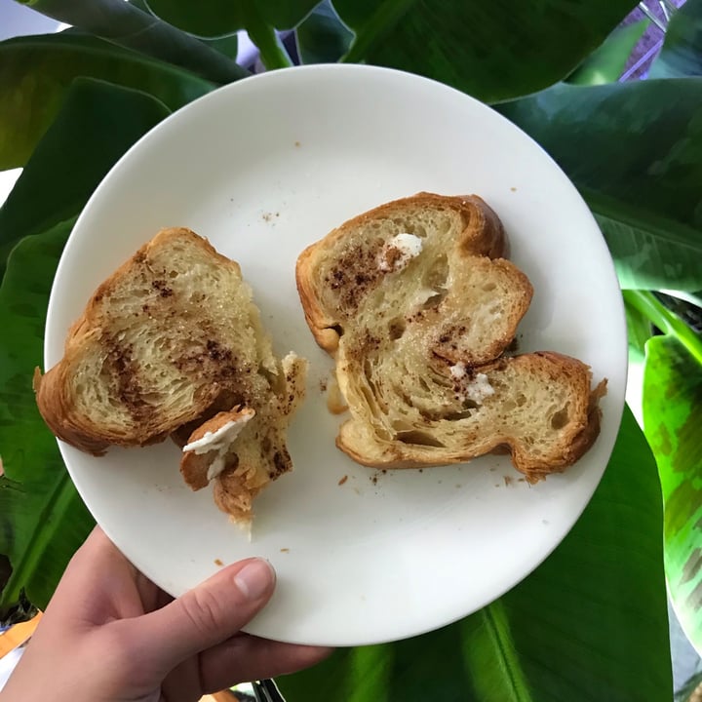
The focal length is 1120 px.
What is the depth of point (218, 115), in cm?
44.9
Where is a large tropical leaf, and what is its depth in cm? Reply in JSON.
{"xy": [542, 617], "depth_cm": 44.6}
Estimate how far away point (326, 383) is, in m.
0.45
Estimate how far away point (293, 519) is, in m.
0.44
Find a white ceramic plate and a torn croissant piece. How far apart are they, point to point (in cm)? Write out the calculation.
White ceramic plate: pixel (264, 221), depth ≈ 45.7 cm
Torn croissant piece: pixel (440, 342), depth ≈ 43.7 cm
Offset across the image ≈ 8.6 cm
Depth offset = 45.7 − 43.7 = 2.0 cm
Total distance = √(offset across the image² + depth offset²) = √(8.6² + 2.0²) = 8.8 cm
